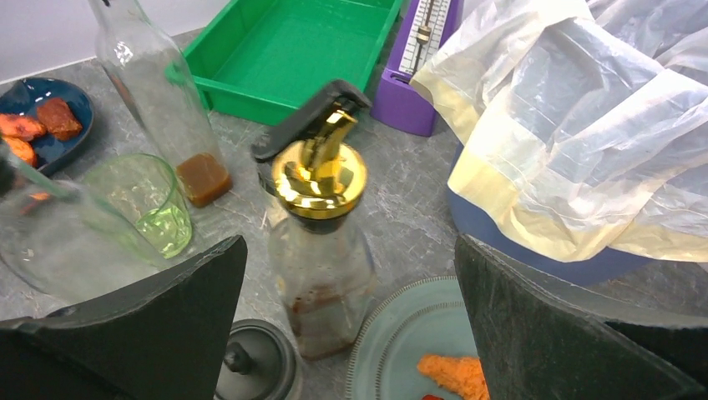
What is the distance that the fingertips are from the gold-spouted bottle at (321, 250)?
0.7 in
